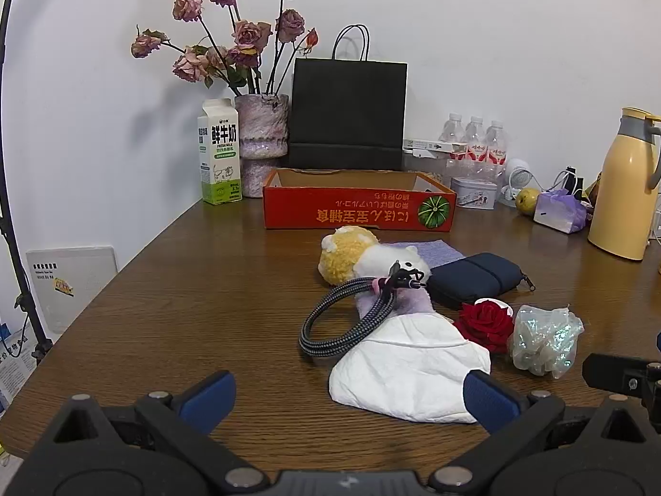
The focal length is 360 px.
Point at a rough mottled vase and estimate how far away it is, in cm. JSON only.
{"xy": [262, 113], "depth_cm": 68.2}
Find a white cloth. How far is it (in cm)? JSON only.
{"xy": [408, 371], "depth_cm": 24.0}
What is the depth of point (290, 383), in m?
0.256
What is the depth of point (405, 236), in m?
0.571
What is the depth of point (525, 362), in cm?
25.7
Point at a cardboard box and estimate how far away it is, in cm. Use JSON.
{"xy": [299, 200], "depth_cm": 55.0}
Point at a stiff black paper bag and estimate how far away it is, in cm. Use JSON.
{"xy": [347, 109], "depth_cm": 71.0}
